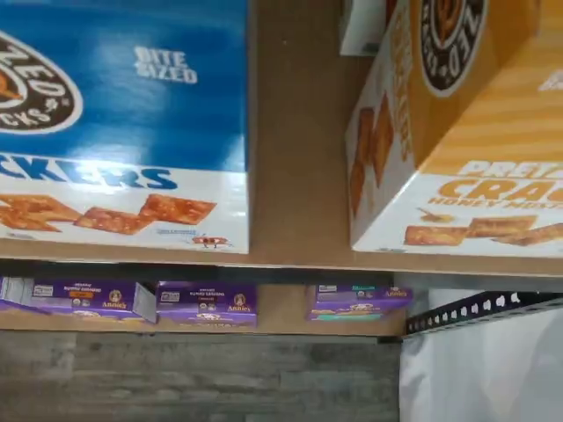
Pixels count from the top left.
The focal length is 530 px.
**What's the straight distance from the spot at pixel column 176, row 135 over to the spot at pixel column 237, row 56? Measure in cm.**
4.7

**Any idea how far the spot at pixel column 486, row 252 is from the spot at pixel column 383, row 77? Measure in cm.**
12.2

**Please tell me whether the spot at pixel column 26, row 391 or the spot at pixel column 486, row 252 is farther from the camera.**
spot at pixel column 26, row 391

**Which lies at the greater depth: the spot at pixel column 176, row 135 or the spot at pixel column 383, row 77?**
spot at pixel column 383, row 77

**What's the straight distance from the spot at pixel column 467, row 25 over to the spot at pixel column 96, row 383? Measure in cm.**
97.5

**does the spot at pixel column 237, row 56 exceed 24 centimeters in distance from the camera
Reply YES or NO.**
NO

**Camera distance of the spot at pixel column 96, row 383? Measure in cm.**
96.1

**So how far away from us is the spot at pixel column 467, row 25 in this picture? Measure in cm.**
13.6

